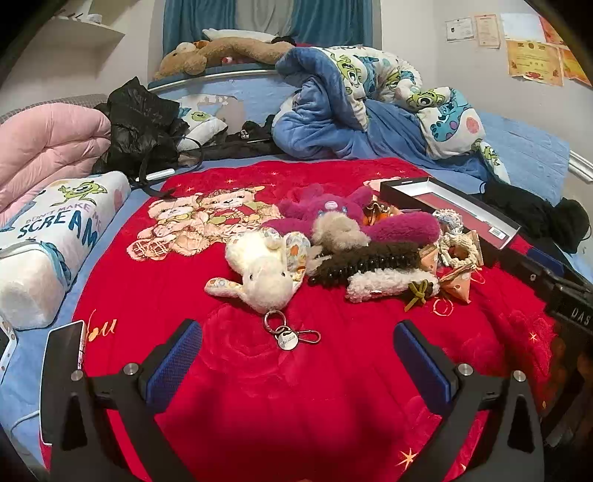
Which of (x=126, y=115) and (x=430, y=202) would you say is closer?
(x=430, y=202)

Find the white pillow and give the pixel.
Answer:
(56,237)

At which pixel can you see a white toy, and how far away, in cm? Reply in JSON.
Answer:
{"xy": [265, 276], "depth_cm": 21.4}

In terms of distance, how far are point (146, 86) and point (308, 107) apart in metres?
1.045

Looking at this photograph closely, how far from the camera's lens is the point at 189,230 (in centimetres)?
36.6

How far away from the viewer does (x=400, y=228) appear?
0.882ft

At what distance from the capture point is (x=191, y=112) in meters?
0.987

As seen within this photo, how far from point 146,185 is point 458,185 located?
44.47 inches

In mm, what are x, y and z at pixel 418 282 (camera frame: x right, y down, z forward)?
(137, 33, 230)

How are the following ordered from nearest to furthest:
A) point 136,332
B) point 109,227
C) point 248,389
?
point 248,389 < point 136,332 < point 109,227

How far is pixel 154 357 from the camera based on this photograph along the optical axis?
7.1 centimetres

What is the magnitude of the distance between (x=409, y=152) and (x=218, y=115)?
1.063 metres

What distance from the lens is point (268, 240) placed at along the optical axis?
249mm

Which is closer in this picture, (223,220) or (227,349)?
(227,349)

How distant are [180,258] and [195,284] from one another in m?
0.067

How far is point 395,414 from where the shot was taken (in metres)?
0.139

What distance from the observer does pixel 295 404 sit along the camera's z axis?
0.152 meters

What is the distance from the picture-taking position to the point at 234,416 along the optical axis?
0.138m

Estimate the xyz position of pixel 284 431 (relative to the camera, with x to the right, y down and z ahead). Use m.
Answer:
(-0.009, 0.133, 0.131)
